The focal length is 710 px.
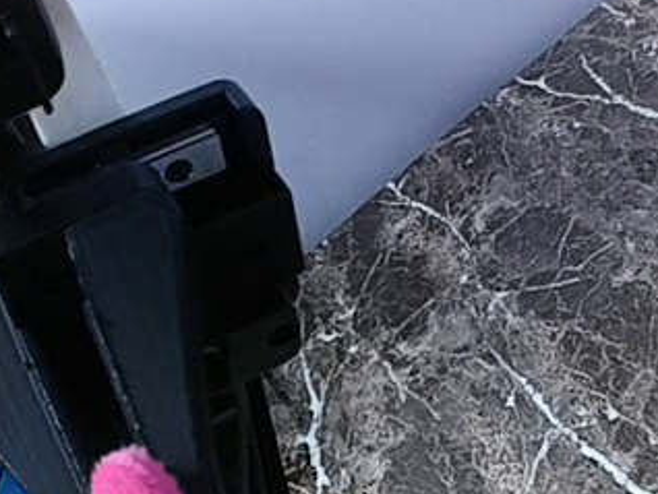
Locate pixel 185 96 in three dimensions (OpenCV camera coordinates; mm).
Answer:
(-30, -32, 146)

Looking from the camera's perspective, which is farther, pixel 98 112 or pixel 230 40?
pixel 230 40

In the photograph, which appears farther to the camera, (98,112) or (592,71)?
(592,71)

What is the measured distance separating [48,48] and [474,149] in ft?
1.835

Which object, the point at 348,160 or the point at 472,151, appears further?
the point at 348,160

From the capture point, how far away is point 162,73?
2.039ft

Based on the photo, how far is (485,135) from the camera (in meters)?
0.629

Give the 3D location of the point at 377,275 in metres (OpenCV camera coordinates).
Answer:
(0.041, 0.024, 0.601)

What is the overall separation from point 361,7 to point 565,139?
0.739 feet

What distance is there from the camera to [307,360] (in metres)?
0.588

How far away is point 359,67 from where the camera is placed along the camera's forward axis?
658mm

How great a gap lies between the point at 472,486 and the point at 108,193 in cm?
33.6

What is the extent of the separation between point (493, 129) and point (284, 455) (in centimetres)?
33.9

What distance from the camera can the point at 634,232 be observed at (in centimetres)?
44.0

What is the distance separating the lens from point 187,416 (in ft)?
0.342

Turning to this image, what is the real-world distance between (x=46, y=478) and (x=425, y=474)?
1.177 feet

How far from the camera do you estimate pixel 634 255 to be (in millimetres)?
430

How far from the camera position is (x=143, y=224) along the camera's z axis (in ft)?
0.396

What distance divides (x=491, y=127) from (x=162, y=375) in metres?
0.567

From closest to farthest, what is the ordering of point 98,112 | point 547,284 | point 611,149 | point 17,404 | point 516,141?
1. point 17,404
2. point 98,112
3. point 547,284
4. point 611,149
5. point 516,141

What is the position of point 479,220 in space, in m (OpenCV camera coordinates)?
(0.119, -0.022, 0.555)

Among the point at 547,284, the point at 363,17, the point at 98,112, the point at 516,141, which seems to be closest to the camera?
the point at 98,112

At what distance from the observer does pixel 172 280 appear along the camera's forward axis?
11.7cm
